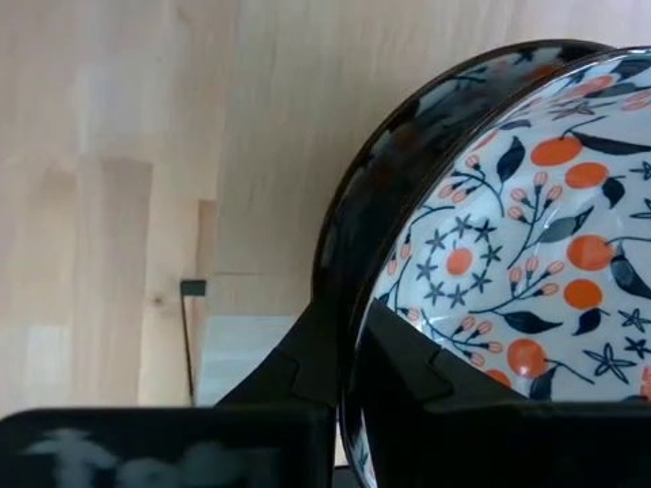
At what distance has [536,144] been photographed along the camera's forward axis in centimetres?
13.5

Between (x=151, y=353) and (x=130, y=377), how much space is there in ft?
0.077

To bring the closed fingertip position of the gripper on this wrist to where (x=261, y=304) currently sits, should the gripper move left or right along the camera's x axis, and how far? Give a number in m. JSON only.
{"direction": "left", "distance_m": 0.030}

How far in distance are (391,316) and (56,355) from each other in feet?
0.939

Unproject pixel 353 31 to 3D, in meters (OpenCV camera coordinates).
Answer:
(0.009, -0.067, 0.139)

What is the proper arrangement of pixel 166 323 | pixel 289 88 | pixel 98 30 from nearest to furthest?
pixel 289 88 → pixel 98 30 → pixel 166 323

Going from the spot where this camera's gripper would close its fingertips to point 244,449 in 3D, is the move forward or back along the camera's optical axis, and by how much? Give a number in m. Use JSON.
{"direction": "back", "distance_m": 0.073}

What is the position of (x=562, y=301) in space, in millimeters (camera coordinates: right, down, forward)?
(82, 20, 155)

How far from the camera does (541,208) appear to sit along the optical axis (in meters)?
0.147

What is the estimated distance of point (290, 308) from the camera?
0.528ft

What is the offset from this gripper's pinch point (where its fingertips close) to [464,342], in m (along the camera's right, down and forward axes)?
(0.040, 0.015, 0.043)

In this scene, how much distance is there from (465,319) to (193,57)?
0.216 m

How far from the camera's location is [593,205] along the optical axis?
0.147 metres

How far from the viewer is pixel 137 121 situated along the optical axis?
0.262m

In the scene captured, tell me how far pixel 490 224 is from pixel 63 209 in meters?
0.245

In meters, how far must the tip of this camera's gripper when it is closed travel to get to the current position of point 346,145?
0.065

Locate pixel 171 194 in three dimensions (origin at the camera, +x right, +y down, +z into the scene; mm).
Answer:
(-99, -32, 281)

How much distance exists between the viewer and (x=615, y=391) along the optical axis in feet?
0.480

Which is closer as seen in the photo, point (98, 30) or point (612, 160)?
point (612, 160)

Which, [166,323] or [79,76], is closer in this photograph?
[79,76]

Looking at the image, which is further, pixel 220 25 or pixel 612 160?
pixel 220 25

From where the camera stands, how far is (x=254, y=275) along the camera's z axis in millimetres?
153

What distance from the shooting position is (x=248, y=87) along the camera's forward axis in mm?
134

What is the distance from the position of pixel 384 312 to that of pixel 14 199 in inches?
10.16

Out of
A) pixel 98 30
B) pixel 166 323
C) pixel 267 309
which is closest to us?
pixel 267 309

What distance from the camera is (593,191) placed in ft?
0.478
